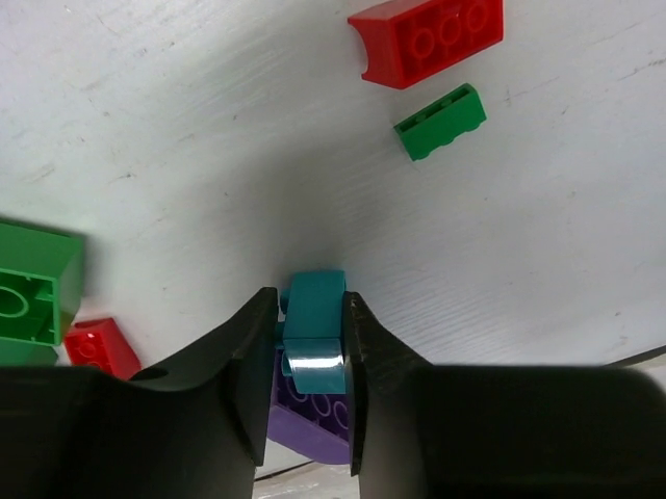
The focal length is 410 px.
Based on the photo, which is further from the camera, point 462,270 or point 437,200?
point 462,270

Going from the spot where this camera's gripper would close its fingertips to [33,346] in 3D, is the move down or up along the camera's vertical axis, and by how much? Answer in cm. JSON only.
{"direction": "down", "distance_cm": 1.9}

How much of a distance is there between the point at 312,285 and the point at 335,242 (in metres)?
0.017

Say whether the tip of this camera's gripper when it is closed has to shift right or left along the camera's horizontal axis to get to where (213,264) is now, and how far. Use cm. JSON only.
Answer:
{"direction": "left", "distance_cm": 3.5}

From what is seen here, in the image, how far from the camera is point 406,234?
0.147m

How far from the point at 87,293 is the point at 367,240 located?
0.105 meters

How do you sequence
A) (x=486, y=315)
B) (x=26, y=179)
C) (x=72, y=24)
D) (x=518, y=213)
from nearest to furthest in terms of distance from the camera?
(x=72, y=24), (x=26, y=179), (x=518, y=213), (x=486, y=315)

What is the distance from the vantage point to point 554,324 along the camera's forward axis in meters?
0.187

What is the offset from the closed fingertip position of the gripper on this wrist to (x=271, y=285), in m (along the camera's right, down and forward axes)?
(-0.015, -0.005, 0.006)

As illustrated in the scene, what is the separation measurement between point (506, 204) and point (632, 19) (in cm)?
6.0

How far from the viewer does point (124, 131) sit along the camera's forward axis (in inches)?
4.54

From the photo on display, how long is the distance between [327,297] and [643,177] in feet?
0.389

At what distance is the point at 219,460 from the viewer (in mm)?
70

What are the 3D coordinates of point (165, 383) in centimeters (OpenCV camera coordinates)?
(-2.6, 2.1, 6.5)

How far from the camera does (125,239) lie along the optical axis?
0.137 m

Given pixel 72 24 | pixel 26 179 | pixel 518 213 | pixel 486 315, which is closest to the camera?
pixel 72 24

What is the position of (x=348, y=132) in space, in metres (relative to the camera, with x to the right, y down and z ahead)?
(0.007, -0.036, 0.122)

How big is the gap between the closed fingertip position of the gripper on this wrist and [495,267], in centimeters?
7.5

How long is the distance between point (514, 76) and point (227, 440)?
0.390 ft

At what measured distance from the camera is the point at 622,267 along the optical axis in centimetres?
16.8

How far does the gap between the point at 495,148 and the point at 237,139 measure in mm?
81

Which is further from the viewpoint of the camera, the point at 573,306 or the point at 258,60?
the point at 573,306

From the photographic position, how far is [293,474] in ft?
0.821

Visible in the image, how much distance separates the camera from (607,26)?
110 millimetres

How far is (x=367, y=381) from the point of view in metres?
0.071

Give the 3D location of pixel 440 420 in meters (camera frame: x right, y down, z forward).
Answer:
(0.009, 0.013, 0.032)

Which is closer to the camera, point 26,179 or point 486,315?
point 26,179
